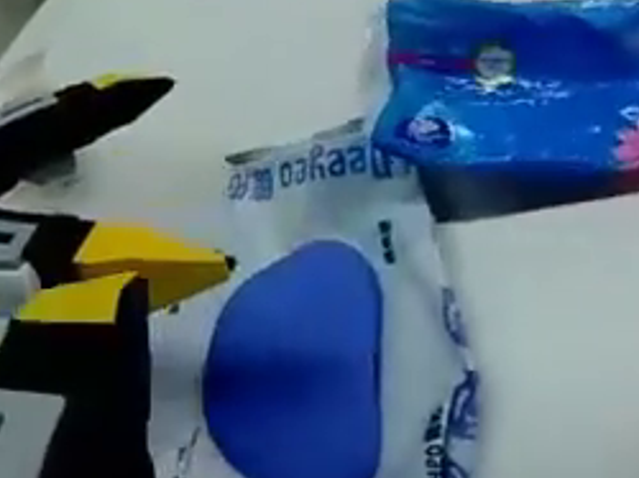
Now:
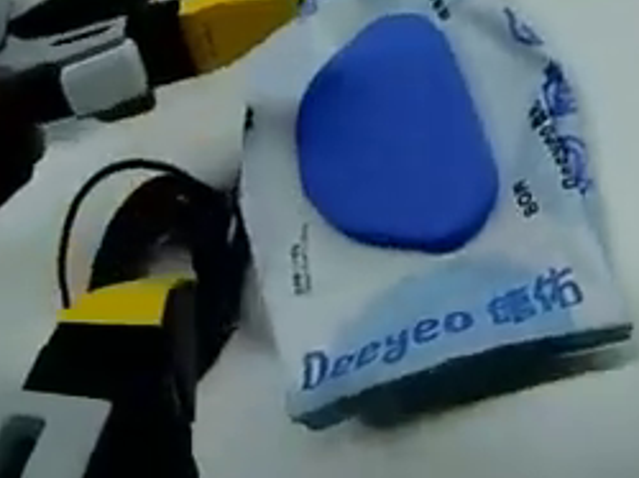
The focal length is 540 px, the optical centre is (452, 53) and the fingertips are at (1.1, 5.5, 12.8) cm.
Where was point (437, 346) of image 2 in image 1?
out of view
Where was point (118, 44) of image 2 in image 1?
[14, 268]
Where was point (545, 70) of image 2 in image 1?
[464, 372]
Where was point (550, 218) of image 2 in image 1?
out of view
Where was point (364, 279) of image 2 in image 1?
out of view
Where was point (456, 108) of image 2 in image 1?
[362, 377]
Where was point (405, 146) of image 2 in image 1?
[299, 402]
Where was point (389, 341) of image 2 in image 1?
out of view
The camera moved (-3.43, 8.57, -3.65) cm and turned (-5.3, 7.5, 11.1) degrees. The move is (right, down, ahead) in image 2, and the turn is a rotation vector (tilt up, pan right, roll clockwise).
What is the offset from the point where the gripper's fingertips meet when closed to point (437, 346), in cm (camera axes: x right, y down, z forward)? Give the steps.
Match in image 1: out of view, so can't triangulate
Depth ≈ 13.3 cm
Right of the camera ≈ -0.4 cm
Down from the camera ≈ 8.1 cm
Offset = (right, down, depth) − fingertips = (-0.4, 8.1, 13.3) − (1.1, 5.5, 12.8) = (-1.5, 2.6, 0.5) cm
Is that point where the fingertips would close? no
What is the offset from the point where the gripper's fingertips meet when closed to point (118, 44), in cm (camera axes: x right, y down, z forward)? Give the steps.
Match in image 1: (14, 268)
Lens distortion: too large to triangulate
Depth ≈ 15.2 cm
Right of the camera ≈ -10.9 cm
Down from the camera ≈ -0.3 cm
Offset = (right, down, depth) − fingertips = (-10.9, -0.3, 15.2) − (1.1, 5.5, 12.8) = (-12.0, -5.8, 2.4) cm
Is that point where the fingertips would close? no
